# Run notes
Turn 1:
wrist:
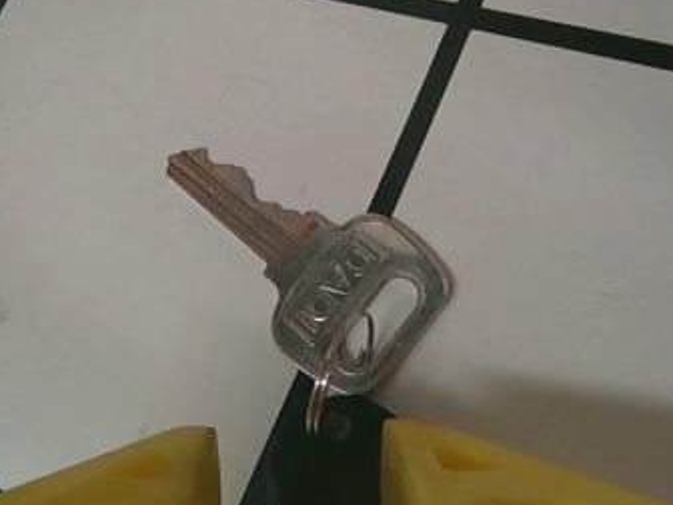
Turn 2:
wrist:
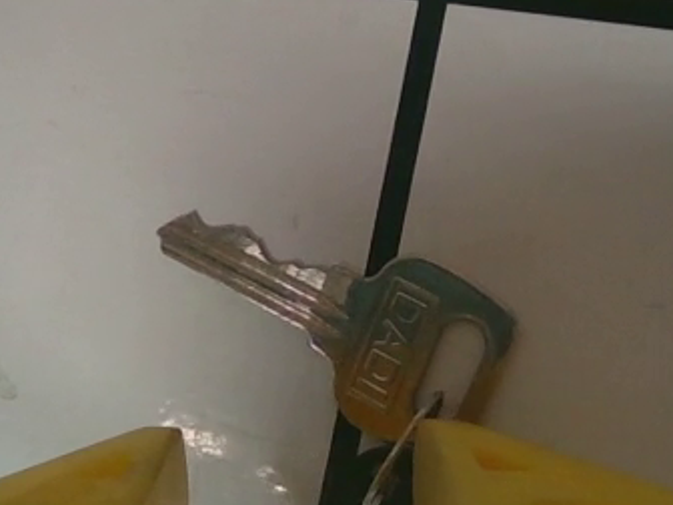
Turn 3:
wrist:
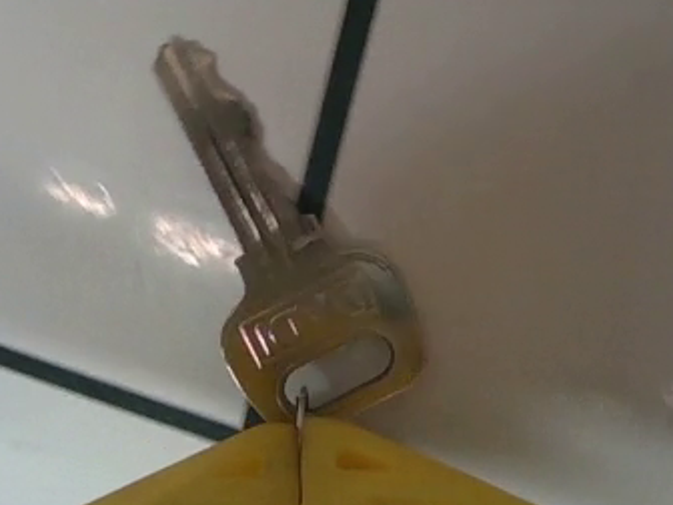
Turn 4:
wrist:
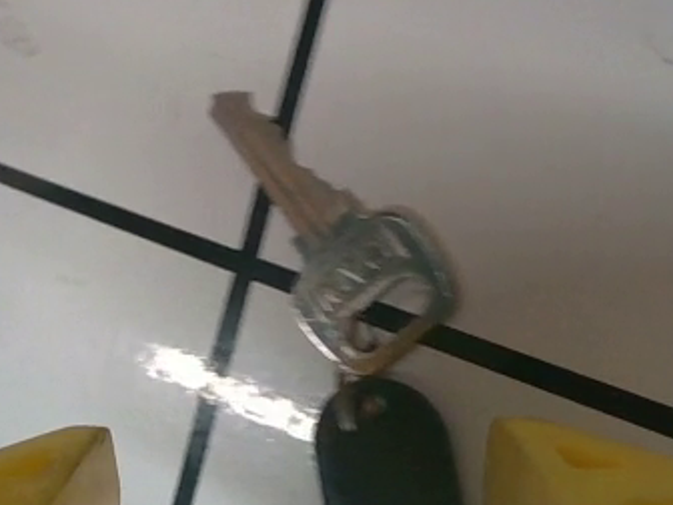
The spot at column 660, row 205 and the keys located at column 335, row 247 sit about 4.8 centimetres from each other.
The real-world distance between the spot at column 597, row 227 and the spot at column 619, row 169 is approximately 0.9 centimetres.
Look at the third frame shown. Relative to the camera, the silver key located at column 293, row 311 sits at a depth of 10.6 centimetres.
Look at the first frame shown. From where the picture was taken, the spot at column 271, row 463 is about 11.4 centimetres away.
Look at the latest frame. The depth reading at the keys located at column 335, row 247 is 12.8 centimetres.
